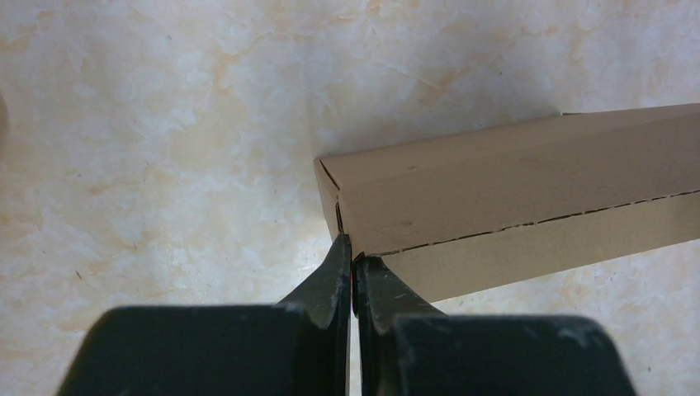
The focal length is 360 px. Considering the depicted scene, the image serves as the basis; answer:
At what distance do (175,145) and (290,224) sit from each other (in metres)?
0.126

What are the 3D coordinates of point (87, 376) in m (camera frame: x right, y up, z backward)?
(-0.022, -0.015, -0.029)

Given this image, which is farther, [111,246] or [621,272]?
[621,272]

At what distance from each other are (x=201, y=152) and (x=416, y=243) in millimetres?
255

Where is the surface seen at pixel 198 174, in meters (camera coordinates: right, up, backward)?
(-0.144, 0.022, -0.325)

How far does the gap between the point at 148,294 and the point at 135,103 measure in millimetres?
176

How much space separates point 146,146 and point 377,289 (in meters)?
0.304

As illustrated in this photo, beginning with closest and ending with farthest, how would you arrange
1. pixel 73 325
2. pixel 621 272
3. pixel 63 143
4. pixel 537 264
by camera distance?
pixel 537 264 < pixel 63 143 < pixel 73 325 < pixel 621 272

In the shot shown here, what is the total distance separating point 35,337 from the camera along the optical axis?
326 mm

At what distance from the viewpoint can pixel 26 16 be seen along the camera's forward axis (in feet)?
0.937

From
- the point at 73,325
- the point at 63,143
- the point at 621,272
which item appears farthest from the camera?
the point at 621,272

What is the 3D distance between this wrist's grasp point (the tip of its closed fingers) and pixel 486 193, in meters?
0.070

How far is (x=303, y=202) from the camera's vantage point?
344mm

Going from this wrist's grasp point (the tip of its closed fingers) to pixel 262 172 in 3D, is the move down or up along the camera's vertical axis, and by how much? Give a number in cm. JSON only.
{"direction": "up", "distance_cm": 4.3}

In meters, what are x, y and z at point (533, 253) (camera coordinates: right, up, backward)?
(0.079, -0.025, -0.158)

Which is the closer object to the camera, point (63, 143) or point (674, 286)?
point (63, 143)

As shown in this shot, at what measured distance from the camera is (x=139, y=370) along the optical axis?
30 millimetres

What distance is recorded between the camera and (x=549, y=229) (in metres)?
0.153

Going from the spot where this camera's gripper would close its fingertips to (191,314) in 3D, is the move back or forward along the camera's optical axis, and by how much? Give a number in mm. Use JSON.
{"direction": "back", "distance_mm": 116}

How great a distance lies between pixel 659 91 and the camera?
0.384m

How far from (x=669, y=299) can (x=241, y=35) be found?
564 mm

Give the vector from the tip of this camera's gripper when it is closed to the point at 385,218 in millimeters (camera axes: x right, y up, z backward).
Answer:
(12, 11, -1)

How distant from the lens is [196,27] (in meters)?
0.306

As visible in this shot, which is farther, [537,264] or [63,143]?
[63,143]

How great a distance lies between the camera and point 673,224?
6.51 inches

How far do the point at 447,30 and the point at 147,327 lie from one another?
36.8 centimetres

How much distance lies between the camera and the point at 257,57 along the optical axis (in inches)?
12.48
